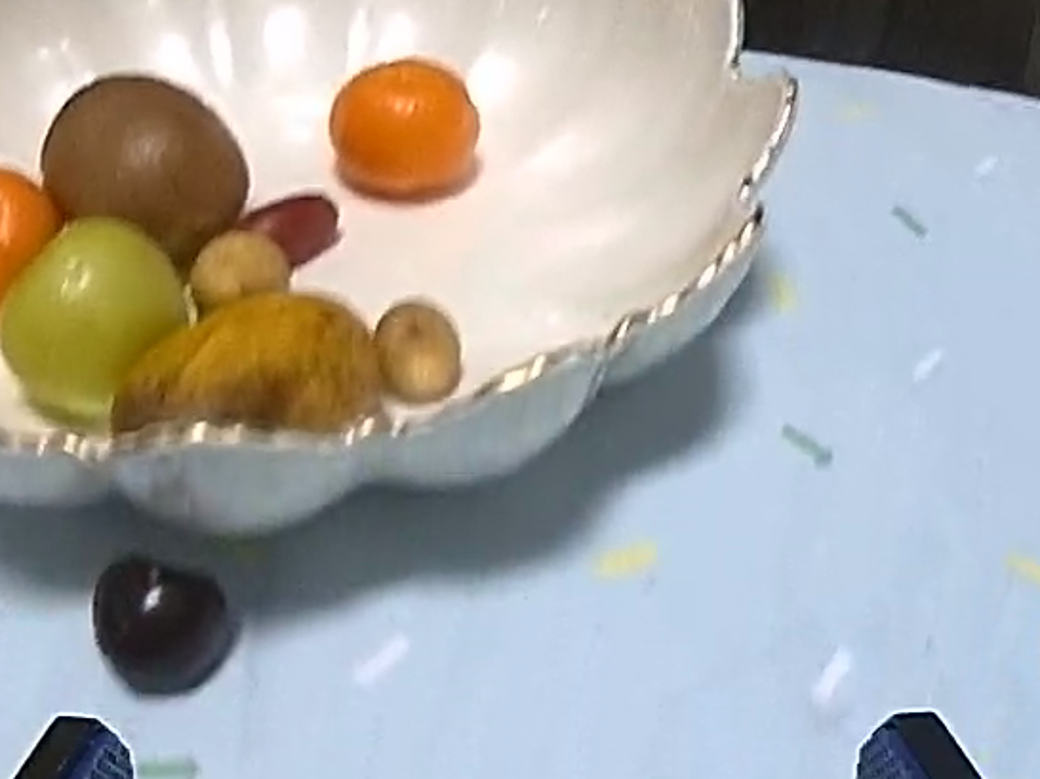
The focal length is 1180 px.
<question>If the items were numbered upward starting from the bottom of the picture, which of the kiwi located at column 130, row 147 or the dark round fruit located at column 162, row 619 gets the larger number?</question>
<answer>the kiwi</answer>
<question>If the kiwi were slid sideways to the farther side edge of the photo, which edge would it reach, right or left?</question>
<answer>right</answer>
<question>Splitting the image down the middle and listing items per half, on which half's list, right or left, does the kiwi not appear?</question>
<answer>right</answer>
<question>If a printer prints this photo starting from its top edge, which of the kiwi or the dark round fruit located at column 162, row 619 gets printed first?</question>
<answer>the kiwi</answer>
